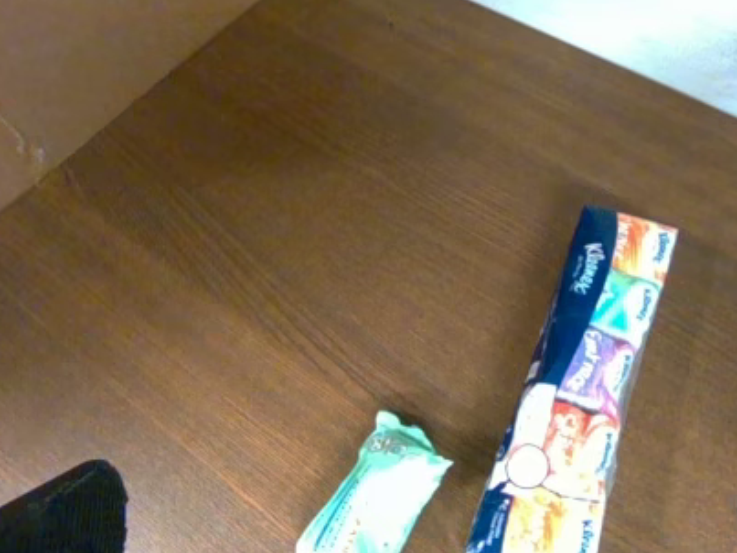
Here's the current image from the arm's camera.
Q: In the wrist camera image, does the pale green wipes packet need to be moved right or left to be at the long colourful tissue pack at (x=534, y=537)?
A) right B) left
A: A)
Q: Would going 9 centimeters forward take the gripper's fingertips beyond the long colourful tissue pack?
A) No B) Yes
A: A)
